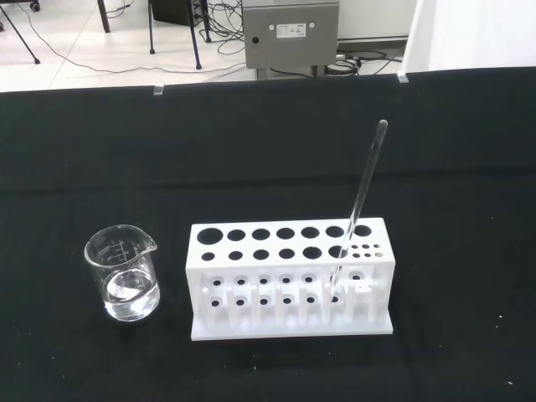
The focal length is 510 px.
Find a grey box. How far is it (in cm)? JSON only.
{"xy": [290, 33], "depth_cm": 240.6}
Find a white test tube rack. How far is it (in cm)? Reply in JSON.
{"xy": [290, 277], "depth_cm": 56.5}
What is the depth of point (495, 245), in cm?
69.2
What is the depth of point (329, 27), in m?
2.391
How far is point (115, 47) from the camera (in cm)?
300.1
